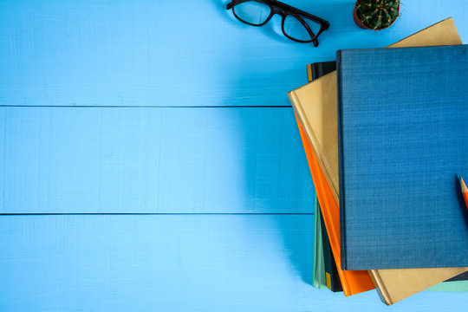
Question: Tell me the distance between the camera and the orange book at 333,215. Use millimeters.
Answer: 517 millimeters

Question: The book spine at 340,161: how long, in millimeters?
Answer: 241 millimeters

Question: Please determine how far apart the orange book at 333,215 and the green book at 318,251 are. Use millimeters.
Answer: 69 millimeters

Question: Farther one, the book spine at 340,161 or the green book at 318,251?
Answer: the green book

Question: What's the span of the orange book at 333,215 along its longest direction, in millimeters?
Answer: 223 millimeters

